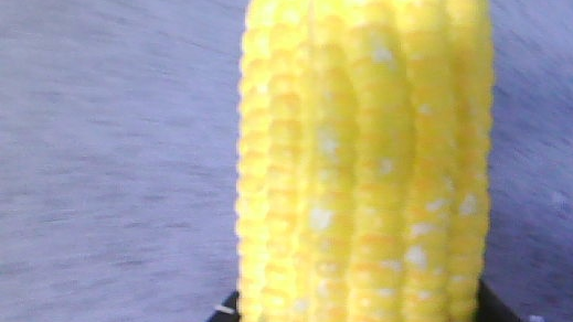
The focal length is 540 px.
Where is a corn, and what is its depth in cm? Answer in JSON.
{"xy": [367, 64], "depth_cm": 9.2}
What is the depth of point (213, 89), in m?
0.235
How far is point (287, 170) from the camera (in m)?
0.095
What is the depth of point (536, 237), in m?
0.234
